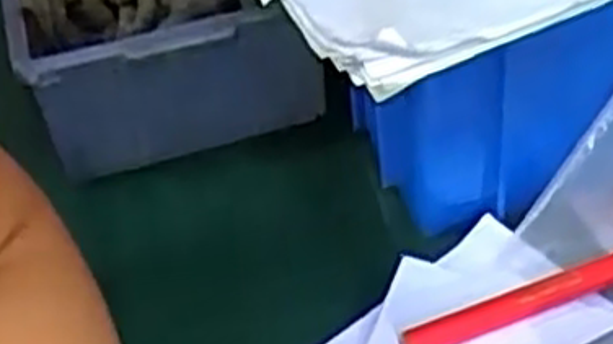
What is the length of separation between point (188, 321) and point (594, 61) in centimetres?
14.2

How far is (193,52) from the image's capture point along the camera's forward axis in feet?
1.09

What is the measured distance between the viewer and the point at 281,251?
0.34 m

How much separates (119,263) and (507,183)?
12.7 centimetres

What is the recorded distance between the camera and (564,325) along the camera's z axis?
0.981 feet

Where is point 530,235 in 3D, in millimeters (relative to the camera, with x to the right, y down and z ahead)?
(65, 18, 310)

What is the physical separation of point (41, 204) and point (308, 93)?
121mm

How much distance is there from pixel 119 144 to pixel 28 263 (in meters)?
0.11

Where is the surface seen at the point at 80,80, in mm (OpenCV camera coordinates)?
(-67, -27, 335)

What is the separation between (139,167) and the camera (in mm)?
370

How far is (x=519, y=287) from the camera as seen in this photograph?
30.5 centimetres

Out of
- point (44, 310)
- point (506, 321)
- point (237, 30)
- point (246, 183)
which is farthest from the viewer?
point (246, 183)

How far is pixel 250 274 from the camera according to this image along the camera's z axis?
33.9cm

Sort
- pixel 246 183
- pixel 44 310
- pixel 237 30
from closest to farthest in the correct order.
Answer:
1. pixel 44 310
2. pixel 237 30
3. pixel 246 183

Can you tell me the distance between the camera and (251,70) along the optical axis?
1.131 feet

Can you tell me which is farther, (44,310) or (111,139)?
(111,139)

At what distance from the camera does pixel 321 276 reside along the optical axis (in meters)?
0.33

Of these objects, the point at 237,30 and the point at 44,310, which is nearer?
the point at 44,310

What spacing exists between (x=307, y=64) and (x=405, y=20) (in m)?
0.09

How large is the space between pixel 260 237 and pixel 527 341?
0.10 m

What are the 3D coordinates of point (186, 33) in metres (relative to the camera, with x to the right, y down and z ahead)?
(-0.036, -0.041, 0.333)

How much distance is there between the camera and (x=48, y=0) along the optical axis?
0.37 meters

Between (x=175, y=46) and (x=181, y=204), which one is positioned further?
(x=181, y=204)
